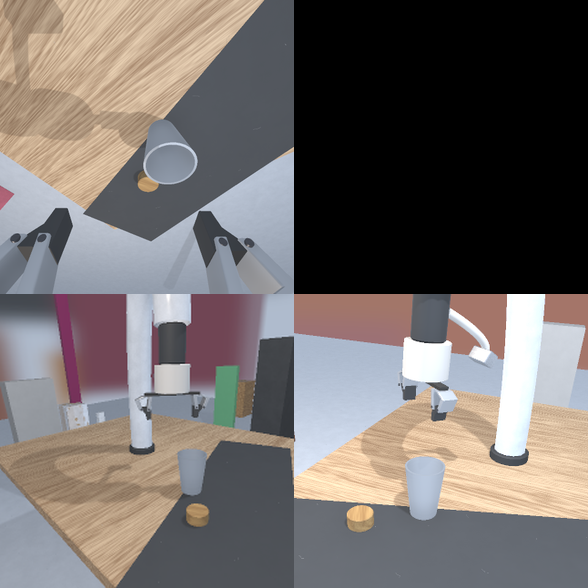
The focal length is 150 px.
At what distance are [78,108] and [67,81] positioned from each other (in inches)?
1.64

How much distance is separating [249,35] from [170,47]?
99mm

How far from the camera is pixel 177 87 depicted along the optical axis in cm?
23.3

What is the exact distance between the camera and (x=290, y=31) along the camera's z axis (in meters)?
0.20

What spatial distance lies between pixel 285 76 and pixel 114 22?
245 millimetres

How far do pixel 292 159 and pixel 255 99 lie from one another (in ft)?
3.85

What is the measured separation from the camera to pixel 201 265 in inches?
76.97

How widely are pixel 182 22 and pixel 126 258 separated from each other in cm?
224.8

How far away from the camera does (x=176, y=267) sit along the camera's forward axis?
1979 millimetres

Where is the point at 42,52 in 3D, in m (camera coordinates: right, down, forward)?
(-0.144, -0.129, 0.199)

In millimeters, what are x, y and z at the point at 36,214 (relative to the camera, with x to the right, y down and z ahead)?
(-1033, 627, 1349)

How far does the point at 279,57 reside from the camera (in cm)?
22.0

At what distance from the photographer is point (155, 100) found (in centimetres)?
24.2

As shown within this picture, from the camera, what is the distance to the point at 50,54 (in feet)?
0.66

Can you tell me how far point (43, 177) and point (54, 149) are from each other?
3.42 inches

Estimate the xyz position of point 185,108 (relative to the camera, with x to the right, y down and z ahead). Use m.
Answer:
(0.060, -0.062, 0.251)

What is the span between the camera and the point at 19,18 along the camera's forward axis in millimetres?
178

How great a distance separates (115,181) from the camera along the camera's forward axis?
0.33 m
